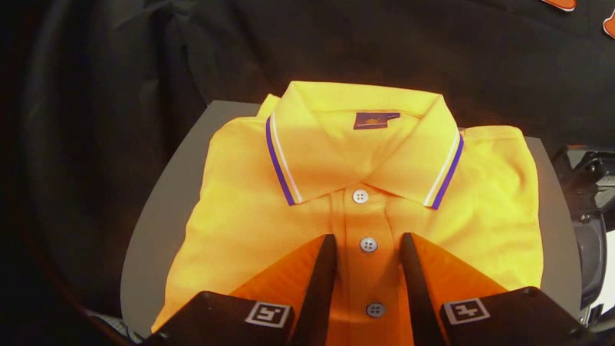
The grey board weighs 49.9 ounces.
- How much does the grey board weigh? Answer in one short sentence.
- The grey board weighs 49.9 ounces.
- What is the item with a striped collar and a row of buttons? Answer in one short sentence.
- It is a folded polo shirt.
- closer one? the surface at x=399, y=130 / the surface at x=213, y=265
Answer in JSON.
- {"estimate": "surface at x=213, y=265"}
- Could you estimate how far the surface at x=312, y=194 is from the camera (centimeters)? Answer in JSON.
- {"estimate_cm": 16.8}
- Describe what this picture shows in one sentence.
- A folded yellow polo shirt lies on a grey board in front of black cloth, with two dark gripper fingers reaching in from the bottom.
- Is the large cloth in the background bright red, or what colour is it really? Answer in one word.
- Black
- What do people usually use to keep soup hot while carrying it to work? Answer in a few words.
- An insulated flask
